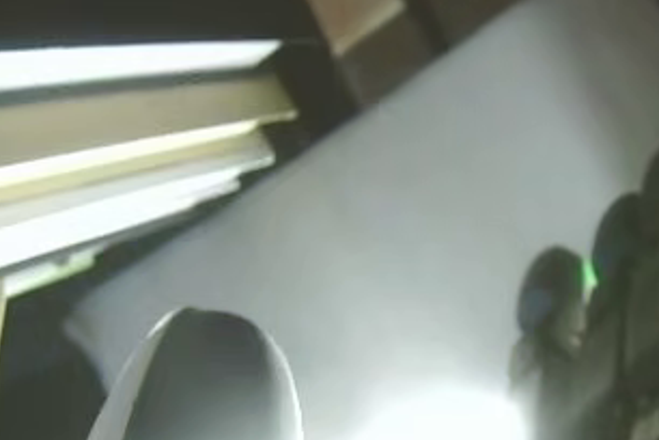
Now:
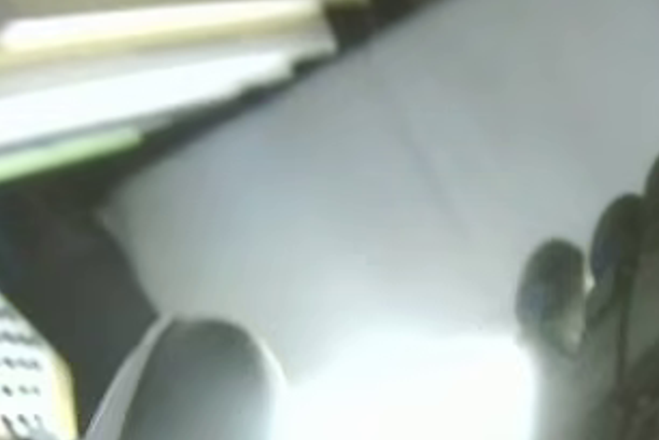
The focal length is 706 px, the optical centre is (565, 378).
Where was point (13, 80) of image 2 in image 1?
out of view
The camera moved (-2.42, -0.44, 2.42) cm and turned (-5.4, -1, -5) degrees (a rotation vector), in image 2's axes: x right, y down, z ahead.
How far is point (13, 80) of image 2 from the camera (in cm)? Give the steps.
In image 1: out of view, so can't triangulate
Depth ≈ 18.2 cm
